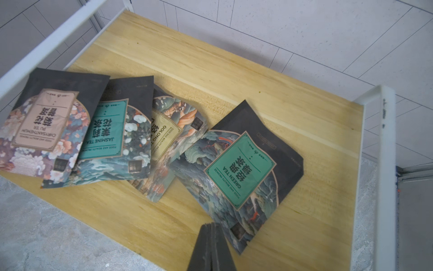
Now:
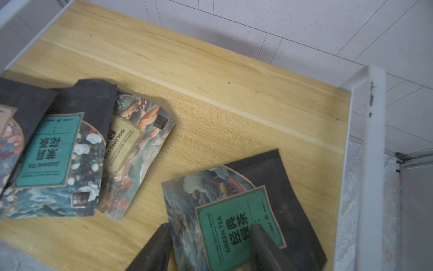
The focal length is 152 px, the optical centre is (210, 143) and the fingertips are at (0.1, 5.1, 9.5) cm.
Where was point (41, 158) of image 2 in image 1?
[97, 136]
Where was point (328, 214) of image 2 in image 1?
[346, 208]
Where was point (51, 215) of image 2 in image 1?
[112, 179]
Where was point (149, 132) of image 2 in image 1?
[187, 131]
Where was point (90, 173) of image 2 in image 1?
[140, 146]
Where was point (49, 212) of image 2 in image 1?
[110, 177]
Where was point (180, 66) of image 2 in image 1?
[217, 76]
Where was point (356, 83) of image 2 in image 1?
[368, 99]
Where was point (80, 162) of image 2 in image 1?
[131, 137]
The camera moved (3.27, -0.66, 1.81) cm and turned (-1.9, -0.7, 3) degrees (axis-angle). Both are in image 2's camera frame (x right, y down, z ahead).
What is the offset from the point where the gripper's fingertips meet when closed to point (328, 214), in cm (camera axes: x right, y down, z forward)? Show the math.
Same point in image 1: (346, 208)
Lens distortion: small
Without the rotation = (346, 208) rotated by (1.9, 0.7, -3) degrees = (351, 196)
Disparity in x = 351 - 328 = 23 px
Pixels from centre = 351 - 210 = 141 px
Depth = (focal length * move right - pixels from centre * move ahead) / disparity = (152 * 3.27 - 141 * 1.81) / 23 = (497.04 - 255.21) / 23 = 241.83 / 23 = 10.5 cm
Right of the camera ~ 8.2 cm
Down from the camera ~ 4.6 cm
From the fingertips = (right, down, depth) - fingertips = (8.2, 4.6, 10.5) - (0.1, 5.1, 9.5) = (8.1, -0.5, 1.0) cm
Is that point where the fingertips would close? no
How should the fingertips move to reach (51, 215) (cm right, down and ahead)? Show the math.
Same point in image 1: (112, 179)
Lens distortion: small
Without the rotation = (112, 179) rotated by (1.9, 0.7, -3) degrees = (117, 178)
Disparity in x = 117 - 51 = 66 px
Pixels from centre = 117 - 210 = -93 px
Depth = (focal length * move right - pixels from centre * move ahead) / disparity = (152 * 3.27 - (-93) * 1.81) / 66 = (497.04 - (-168.33)) / 66 = 665.37 / 66 = 10.1 cm
Right of the camera ~ -10.6 cm
Down from the camera ~ 4.4 cm
From the fingertips = (right, down, depth) - fingertips = (-10.6, 4.4, 10.1) - (0.1, 5.1, 9.5) = (-10.7, -0.7, 0.6) cm
Is that point where the fingertips would close? no
